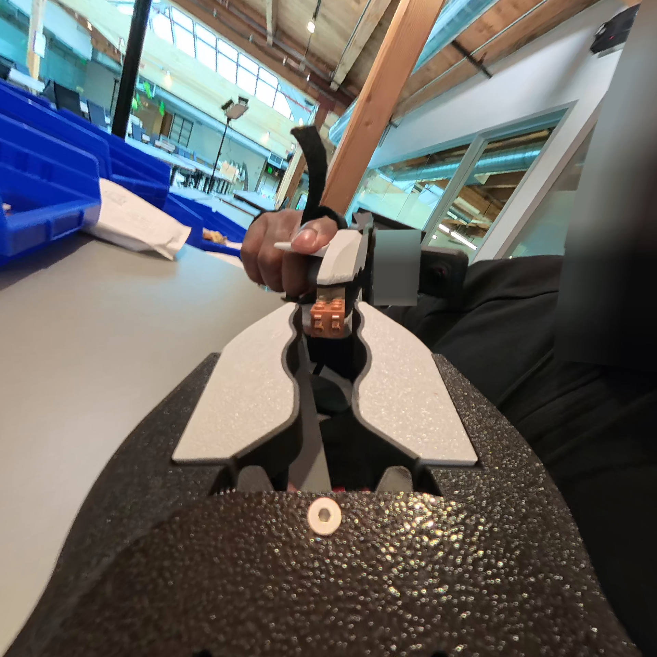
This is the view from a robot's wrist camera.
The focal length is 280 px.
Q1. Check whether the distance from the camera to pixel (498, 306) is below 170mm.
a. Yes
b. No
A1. b. No

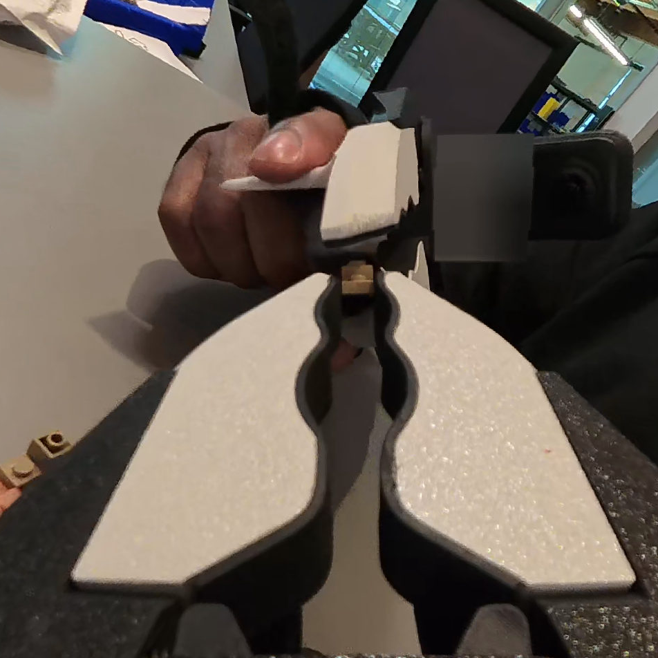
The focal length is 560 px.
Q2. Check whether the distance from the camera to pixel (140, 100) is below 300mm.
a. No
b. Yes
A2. a. No

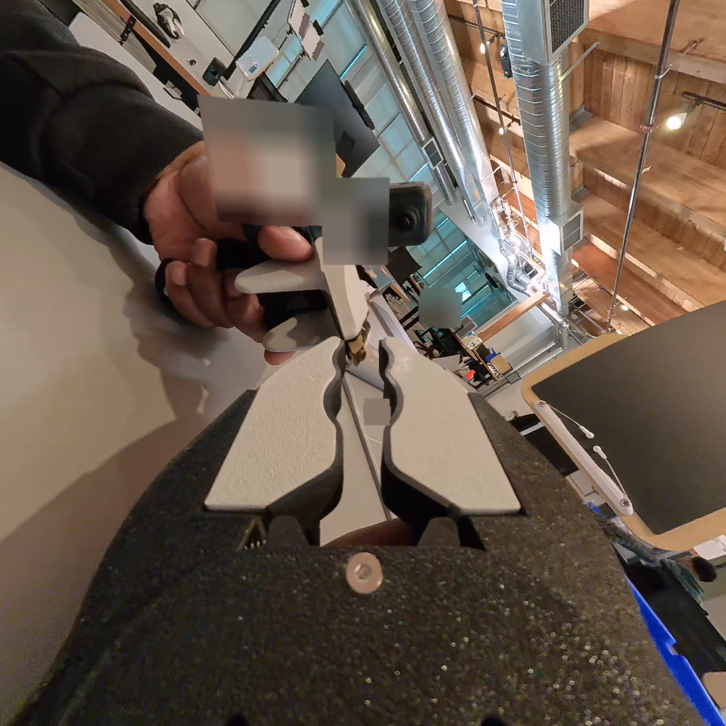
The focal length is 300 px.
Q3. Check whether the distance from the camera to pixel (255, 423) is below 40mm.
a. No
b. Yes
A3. a. No

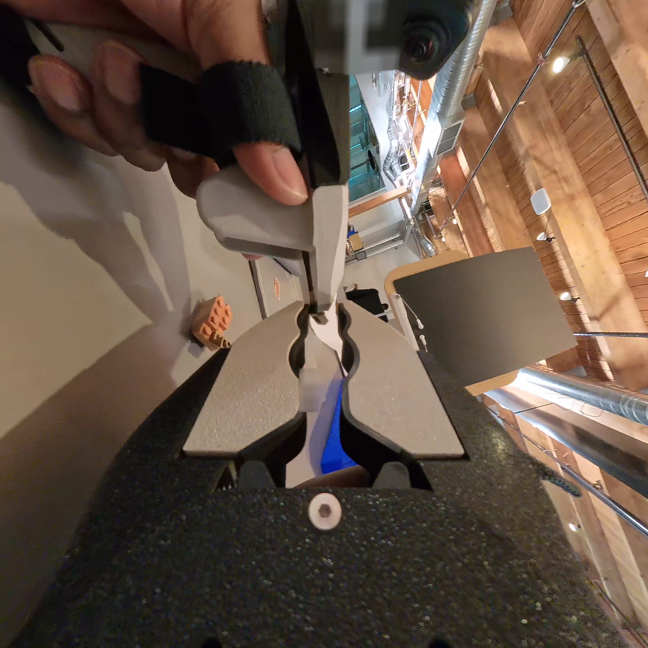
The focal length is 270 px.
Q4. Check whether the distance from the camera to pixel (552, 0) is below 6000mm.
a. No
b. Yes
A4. b. Yes

